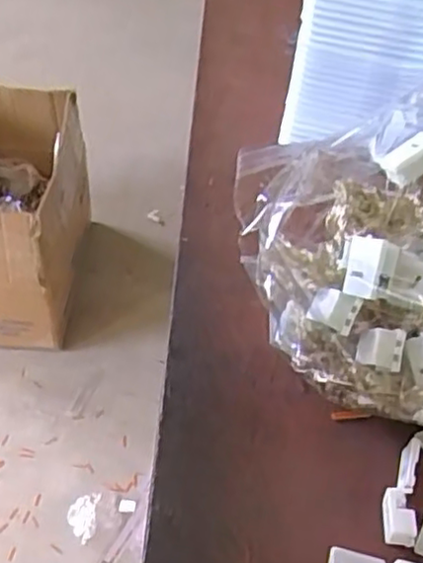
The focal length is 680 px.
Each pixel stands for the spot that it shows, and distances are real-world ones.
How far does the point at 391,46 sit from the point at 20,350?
977 mm

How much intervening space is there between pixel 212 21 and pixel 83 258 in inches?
33.19

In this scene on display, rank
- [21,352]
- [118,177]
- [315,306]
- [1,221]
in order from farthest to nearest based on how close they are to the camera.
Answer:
[118,177]
[21,352]
[1,221]
[315,306]

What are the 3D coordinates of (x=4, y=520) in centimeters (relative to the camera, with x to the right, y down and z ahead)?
(-33.2, 38.1, 105.4)

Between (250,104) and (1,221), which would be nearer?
(250,104)

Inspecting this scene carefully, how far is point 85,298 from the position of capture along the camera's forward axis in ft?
4.605

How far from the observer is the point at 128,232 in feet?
5.048

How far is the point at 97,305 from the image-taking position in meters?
1.402

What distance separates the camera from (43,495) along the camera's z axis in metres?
1.081

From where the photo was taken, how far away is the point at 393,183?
1.200ft

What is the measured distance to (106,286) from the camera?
1.410 m

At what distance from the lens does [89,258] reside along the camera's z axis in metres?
1.428

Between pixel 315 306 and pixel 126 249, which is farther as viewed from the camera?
pixel 126 249

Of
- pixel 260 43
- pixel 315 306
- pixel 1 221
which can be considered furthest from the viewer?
pixel 1 221

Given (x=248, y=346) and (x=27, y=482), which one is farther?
(x=27, y=482)

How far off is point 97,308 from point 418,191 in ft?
3.594

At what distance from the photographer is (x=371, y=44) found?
18.88 inches

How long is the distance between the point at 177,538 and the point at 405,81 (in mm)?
341

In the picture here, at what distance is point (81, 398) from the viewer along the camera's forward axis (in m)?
1.228

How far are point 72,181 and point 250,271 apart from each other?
2.805ft

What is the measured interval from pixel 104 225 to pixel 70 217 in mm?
235

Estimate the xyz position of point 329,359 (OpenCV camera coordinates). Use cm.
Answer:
(6.4, 4.3, 37.1)

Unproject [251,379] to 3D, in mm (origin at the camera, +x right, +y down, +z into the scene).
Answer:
(23, 57, 394)
